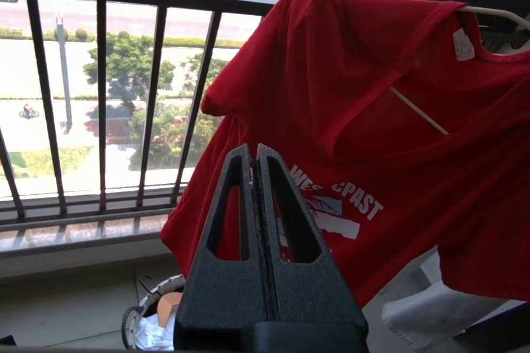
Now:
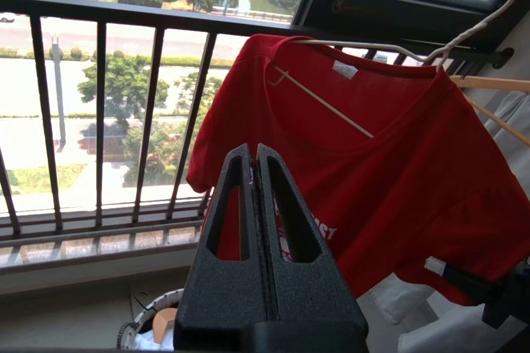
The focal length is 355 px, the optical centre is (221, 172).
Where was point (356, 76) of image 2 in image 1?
moved
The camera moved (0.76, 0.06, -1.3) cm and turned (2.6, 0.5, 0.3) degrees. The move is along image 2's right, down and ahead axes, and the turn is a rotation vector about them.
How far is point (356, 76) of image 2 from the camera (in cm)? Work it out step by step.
In image 1: it moved, so can't triangulate
Estimated depth ≈ 44.6 cm
